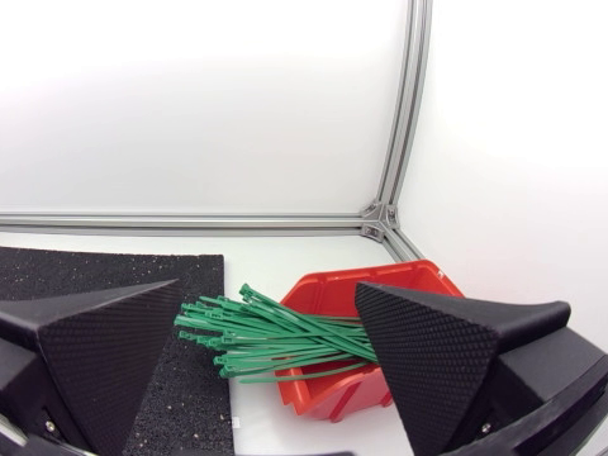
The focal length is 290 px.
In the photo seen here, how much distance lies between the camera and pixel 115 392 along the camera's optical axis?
2.37 inches

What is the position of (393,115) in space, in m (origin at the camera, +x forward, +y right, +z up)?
(0.582, 0.202, 0.243)

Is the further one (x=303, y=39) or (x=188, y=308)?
(x=303, y=39)

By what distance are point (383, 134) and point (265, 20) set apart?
346 mm

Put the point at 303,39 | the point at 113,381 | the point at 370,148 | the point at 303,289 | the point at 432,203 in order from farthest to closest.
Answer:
the point at 370,148 → the point at 432,203 → the point at 303,39 → the point at 303,289 → the point at 113,381

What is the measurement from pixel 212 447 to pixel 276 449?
7.0 cm

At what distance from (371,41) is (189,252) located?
562 mm

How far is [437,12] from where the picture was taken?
0.41m

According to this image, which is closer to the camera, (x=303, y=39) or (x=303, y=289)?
(x=303, y=289)

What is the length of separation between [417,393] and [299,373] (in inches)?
9.09

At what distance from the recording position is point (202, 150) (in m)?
0.53

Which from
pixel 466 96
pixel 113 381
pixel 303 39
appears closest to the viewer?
pixel 113 381

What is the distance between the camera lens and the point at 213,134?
517 millimetres

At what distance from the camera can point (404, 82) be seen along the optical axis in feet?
1.72

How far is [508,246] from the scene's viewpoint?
35.2 cm

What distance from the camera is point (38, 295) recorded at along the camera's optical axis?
0.31 metres

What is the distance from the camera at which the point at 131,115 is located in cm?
44.9

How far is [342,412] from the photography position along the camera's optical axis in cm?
26.7

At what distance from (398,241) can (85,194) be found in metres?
0.70

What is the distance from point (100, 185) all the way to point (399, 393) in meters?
0.64

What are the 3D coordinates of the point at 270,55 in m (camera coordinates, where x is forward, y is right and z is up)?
(0.462, -0.055, 0.320)

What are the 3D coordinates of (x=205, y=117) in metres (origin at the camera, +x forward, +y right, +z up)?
(0.494, -0.183, 0.210)

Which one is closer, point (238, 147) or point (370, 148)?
point (238, 147)
